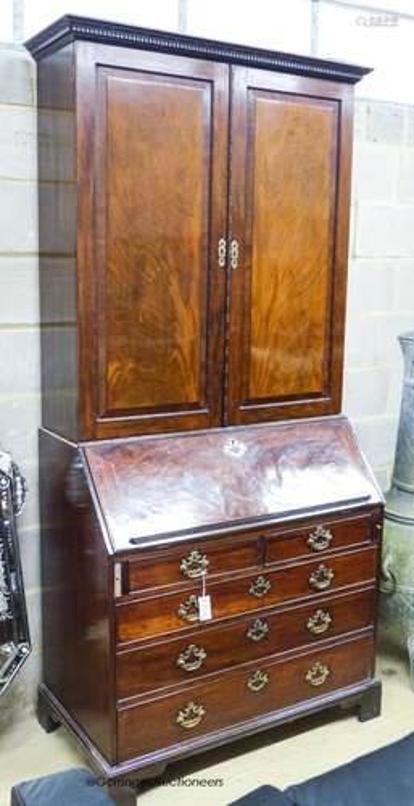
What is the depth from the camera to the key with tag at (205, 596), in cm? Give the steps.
Edge pixels: (203, 570), (206, 621)
True size parallel to the image plane ≈ 13.4 cm
Apparent size = √((206 − 203)² + (621 − 570)²) = 51 px
Focal length ≈ 870 px
Distance from the camera = focal length × true size / apparent size = 870 × 13.4 / 51 = 228.6 cm
